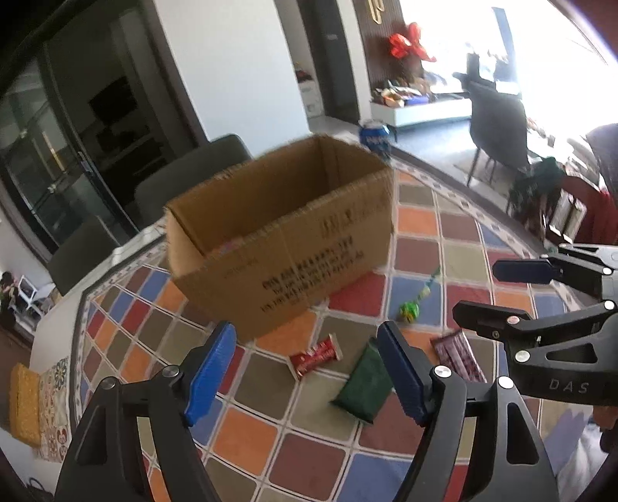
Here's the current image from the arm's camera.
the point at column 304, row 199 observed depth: 36 centimetres
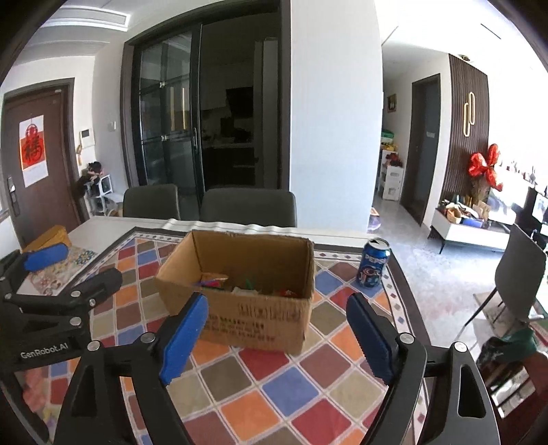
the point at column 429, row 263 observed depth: 167 centimetres
